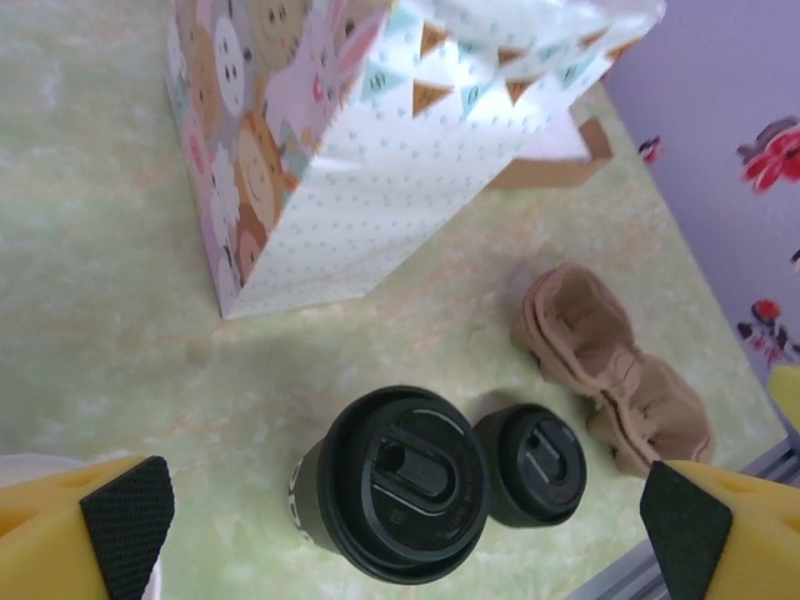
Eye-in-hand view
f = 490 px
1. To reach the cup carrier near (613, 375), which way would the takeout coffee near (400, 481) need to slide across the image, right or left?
right
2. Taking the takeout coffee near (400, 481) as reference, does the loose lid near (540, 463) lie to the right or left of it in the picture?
right
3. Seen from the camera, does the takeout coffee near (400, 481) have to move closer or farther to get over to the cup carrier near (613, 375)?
farther
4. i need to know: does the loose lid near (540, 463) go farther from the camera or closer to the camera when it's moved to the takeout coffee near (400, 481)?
closer
